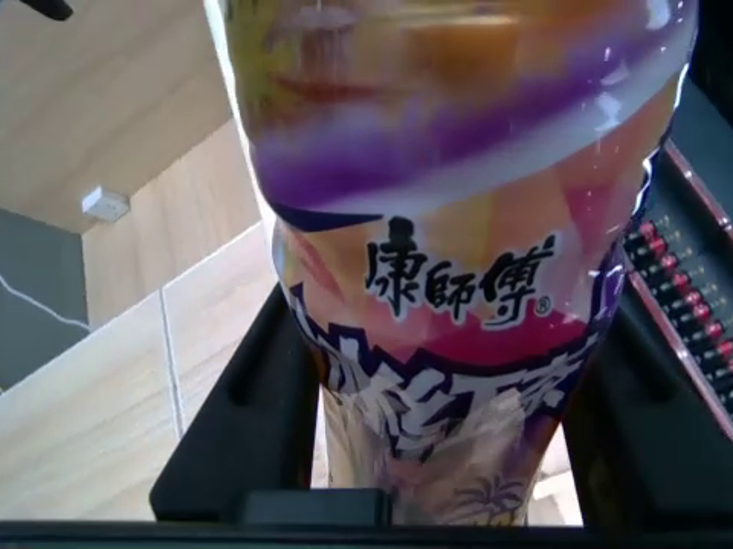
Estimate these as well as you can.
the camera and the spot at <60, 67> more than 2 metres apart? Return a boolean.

false

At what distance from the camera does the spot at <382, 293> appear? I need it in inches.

2.7

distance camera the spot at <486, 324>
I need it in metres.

0.069

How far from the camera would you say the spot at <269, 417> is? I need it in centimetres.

7.7

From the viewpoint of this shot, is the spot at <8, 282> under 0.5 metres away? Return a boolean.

false

